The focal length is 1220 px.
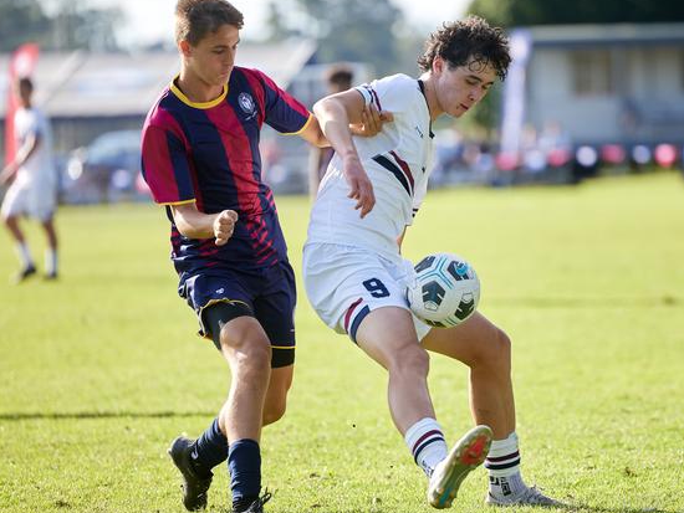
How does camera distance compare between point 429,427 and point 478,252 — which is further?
point 478,252

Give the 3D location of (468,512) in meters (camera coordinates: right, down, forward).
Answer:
(0.56, 1.13, 5.40)

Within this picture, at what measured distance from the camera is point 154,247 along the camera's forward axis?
2225cm

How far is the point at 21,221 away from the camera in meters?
32.1

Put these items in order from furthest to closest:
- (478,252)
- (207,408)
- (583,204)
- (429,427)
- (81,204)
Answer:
(81,204) → (583,204) → (478,252) → (207,408) → (429,427)

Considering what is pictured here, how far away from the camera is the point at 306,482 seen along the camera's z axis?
6.10 meters

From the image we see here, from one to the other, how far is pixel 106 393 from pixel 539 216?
19.0 metres

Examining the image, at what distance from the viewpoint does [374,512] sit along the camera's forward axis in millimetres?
5438

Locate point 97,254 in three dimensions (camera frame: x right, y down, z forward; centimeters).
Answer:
(-420, -4, 2111)

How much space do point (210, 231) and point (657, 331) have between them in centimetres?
689

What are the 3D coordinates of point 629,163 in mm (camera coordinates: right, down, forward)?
(10985, -3559, 46531)

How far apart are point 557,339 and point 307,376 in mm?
2586

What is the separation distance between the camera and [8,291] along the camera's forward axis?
1570 centimetres

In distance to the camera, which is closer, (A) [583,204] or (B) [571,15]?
(A) [583,204]

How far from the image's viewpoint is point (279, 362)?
224 inches

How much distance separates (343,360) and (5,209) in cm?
776

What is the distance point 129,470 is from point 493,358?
2189 millimetres

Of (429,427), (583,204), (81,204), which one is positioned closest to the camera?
(429,427)

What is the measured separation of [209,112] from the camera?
5.39m

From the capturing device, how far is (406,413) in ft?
16.3

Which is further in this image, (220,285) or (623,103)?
(623,103)

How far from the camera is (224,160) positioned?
5443mm

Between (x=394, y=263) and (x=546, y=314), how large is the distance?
7.22m
